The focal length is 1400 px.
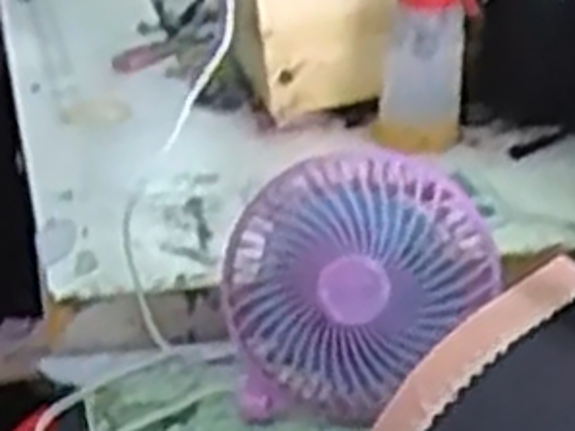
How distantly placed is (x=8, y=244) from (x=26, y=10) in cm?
24.4

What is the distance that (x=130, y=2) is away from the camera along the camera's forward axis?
3.685ft

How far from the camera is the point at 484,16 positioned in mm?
944

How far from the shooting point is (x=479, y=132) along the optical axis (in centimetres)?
93.7

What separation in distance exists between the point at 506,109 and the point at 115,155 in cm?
26.5

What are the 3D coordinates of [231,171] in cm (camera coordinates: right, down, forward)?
(-3.6, -2.8, 88.3)

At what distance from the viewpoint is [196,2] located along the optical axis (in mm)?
1138

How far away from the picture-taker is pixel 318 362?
701 mm

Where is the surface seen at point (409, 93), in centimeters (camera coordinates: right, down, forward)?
(7.6, -7.7, 92.0)

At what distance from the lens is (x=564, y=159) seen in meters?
0.90

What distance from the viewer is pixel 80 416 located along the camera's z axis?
70.1 cm

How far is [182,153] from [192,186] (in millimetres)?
22

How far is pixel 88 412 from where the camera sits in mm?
701

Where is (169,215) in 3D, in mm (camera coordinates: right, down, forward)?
(-70, 0, 835)

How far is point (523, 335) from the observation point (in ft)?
1.67
